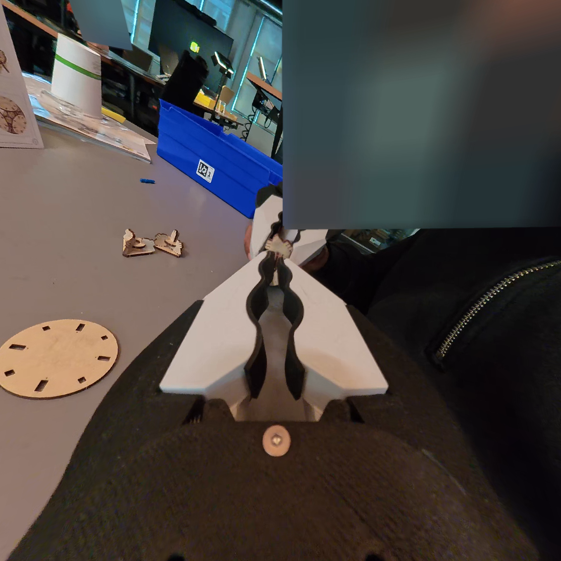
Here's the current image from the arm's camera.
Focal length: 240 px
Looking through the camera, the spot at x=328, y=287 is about 33.7cm away.
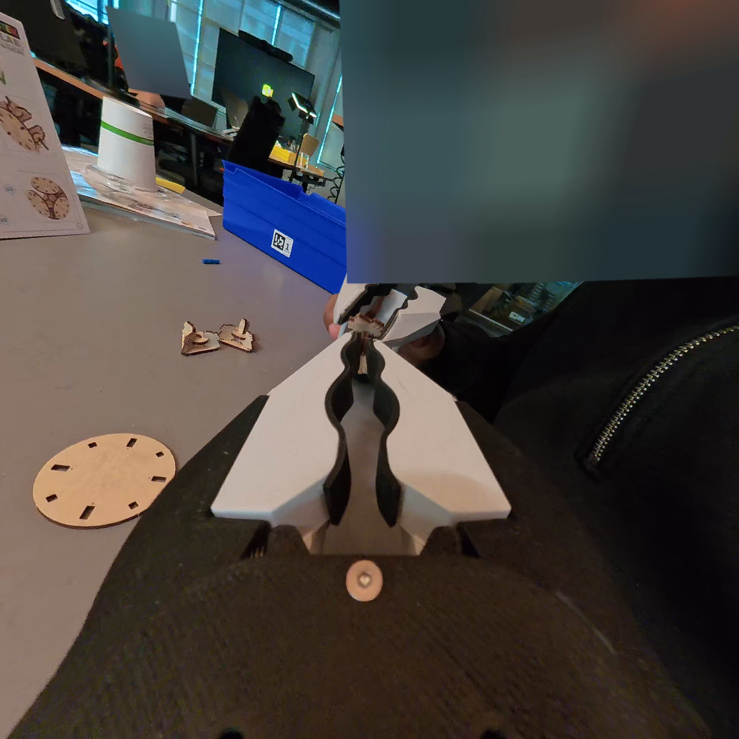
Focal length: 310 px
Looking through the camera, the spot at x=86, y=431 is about 16.7cm away.
